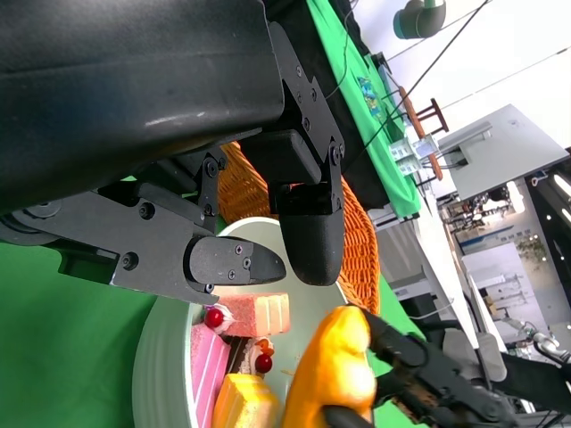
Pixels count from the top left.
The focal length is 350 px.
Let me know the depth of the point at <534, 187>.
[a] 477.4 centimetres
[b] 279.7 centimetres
a
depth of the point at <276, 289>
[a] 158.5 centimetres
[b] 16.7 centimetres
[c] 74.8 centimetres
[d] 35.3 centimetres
d
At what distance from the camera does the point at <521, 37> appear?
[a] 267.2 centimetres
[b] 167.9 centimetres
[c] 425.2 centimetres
b
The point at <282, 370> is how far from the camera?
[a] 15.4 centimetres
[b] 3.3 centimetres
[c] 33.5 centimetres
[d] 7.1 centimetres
c
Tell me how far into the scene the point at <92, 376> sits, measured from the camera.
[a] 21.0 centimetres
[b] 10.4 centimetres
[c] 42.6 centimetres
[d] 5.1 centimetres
a
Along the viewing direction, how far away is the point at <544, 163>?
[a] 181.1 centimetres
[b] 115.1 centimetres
b
